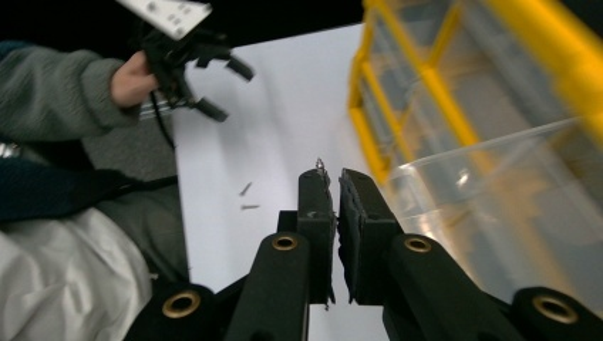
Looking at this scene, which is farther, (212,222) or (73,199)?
(73,199)

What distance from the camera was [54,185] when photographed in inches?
18.89

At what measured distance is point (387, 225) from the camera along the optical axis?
7.4cm

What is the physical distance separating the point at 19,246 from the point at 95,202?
6.45 inches

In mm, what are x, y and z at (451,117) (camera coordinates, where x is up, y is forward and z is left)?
(46, 259, -127)

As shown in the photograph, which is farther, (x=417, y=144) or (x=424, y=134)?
(x=417, y=144)

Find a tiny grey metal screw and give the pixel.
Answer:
[320,165]

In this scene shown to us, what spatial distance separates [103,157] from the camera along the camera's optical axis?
1.294 metres

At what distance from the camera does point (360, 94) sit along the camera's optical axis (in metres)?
0.470

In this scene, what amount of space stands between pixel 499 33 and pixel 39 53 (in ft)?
1.780

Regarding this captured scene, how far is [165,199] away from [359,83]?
14.96 inches

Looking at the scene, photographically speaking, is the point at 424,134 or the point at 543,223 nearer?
the point at 543,223

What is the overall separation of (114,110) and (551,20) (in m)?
0.473

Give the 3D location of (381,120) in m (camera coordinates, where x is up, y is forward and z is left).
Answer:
(0.066, 0.394, -0.104)

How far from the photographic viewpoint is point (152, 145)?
1.319m

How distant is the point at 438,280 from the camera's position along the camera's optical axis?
0.185 ft

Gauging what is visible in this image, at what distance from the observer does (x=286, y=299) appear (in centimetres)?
5.3

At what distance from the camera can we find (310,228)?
0.249ft
